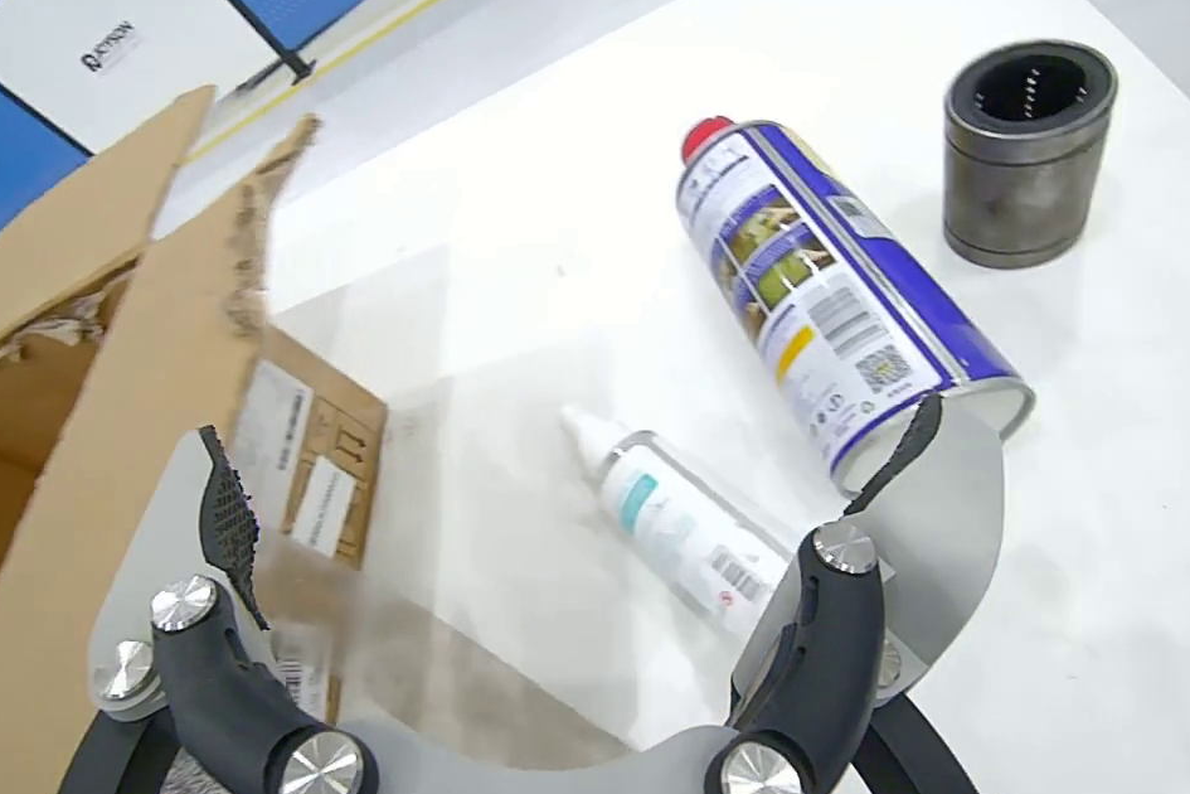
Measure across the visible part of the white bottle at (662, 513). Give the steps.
Actual size ≈ 3.7 cm
Edges: (635, 550), (694, 472)
Apparent size = √((694 − 635)² + (550 − 472)²) = 98 px
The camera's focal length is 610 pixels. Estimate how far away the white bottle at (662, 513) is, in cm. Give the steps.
Depth = focal length × actual size / apparent size = 610 × 3.7 / 98 = 23.0 cm
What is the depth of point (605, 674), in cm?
24.1
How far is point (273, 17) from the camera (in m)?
2.787
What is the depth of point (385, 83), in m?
2.455
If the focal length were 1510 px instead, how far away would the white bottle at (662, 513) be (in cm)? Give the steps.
Depth = focal length × actual size / apparent size = 1510 × 3.7 / 98 = 57.0 cm
